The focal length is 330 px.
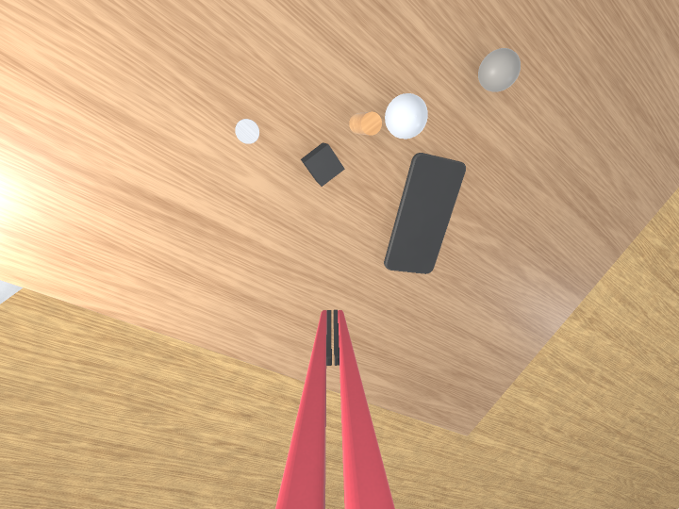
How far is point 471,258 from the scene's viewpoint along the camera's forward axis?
1.461 feet

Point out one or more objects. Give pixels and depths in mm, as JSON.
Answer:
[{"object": "coin", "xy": [247, 131], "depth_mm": 320}, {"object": "cylinder", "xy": [365, 123], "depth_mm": 306}, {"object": "cube", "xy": [322, 164], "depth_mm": 322}, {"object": "phone", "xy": [423, 213], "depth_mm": 393}, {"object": "ball", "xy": [406, 116], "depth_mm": 313}]

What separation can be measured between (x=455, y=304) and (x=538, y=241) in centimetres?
14.8

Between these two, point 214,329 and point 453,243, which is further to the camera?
point 453,243

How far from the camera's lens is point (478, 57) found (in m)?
0.350

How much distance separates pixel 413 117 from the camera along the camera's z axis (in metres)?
0.313

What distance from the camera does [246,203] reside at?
1.136 ft

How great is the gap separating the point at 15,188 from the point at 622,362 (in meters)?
2.586

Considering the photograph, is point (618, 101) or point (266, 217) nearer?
point (266, 217)

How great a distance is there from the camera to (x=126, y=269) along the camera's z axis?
341mm

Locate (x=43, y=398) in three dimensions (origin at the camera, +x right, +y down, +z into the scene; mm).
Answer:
(-1014, 493, 1121)

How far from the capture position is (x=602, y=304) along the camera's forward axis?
1.654m

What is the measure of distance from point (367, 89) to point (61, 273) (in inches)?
14.19

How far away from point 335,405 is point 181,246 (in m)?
1.318

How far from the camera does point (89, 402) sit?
1167mm

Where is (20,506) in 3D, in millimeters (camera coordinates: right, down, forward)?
(-1227, 969, 1256)

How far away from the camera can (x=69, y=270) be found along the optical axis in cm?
32.8
